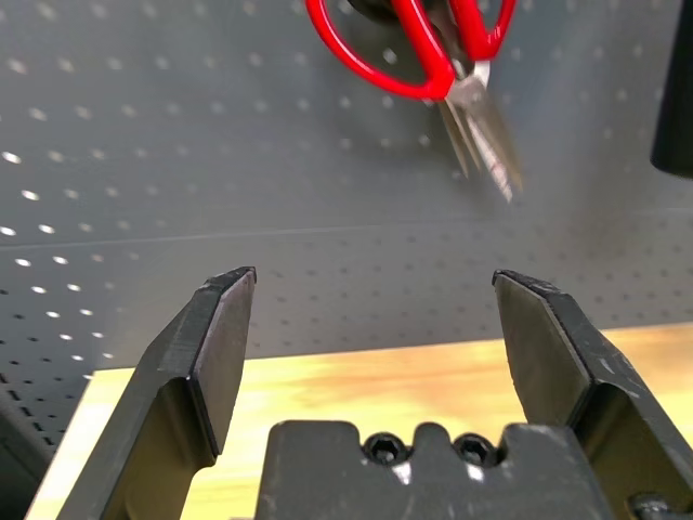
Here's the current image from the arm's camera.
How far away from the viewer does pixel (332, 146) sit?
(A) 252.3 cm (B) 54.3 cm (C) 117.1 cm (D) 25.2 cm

D

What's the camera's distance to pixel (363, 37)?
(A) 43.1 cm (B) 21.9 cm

B

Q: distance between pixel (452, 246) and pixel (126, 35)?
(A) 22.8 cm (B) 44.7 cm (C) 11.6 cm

A

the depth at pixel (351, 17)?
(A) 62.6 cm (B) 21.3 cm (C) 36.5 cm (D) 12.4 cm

B

